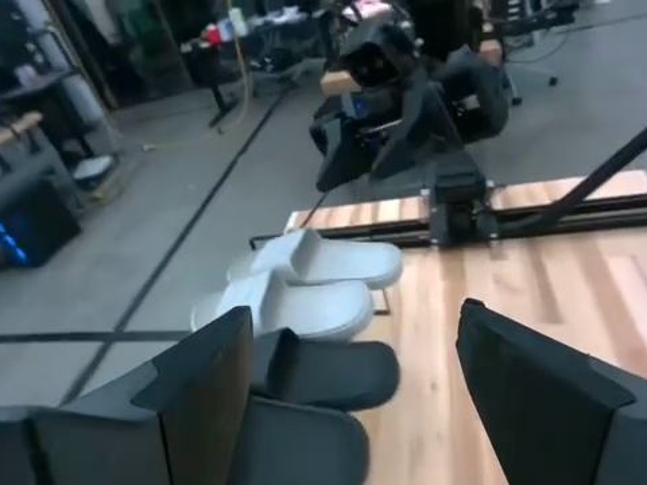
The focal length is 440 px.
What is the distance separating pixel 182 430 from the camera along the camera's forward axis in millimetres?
64

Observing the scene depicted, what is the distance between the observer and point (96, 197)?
3779 mm

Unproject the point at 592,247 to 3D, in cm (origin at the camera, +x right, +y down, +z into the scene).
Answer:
(46.3, 0.8, 76.0)

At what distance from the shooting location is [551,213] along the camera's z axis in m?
0.797

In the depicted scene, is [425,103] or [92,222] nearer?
[425,103]

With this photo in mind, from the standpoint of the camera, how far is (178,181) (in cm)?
376.5

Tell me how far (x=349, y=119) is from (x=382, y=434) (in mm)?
413

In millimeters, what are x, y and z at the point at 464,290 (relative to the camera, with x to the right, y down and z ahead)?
(242, 82, 757)

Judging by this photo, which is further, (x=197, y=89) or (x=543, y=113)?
(x=197, y=89)

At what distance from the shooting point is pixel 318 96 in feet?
15.468

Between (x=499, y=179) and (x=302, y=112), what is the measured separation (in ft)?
7.939

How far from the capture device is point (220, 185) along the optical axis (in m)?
3.481

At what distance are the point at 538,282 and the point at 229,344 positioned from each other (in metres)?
0.747

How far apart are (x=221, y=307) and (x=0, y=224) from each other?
10.121 ft

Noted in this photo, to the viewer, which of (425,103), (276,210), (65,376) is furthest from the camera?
(276,210)

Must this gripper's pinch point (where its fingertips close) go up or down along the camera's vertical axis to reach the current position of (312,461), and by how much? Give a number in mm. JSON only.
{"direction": "down", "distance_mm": 177}

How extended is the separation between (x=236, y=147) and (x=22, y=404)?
2.706m

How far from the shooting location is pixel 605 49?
11.958 ft

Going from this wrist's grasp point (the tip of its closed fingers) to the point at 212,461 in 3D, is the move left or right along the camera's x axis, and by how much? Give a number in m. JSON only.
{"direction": "left", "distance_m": 0.027}

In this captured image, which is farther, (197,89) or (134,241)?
(197,89)

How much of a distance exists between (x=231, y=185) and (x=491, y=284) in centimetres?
291.3

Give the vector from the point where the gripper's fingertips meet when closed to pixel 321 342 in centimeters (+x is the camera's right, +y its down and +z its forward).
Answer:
(-1.0, 9.7, 39.7)

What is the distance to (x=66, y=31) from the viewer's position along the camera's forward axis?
4.417 m

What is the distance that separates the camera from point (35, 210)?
10.092 ft

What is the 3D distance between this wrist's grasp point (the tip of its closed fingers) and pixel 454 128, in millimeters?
274

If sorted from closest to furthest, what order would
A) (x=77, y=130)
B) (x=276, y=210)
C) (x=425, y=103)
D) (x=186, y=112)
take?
(x=425, y=103) < (x=276, y=210) < (x=77, y=130) < (x=186, y=112)

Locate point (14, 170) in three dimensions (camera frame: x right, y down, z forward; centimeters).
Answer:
(-238.9, -55.7, 328.0)
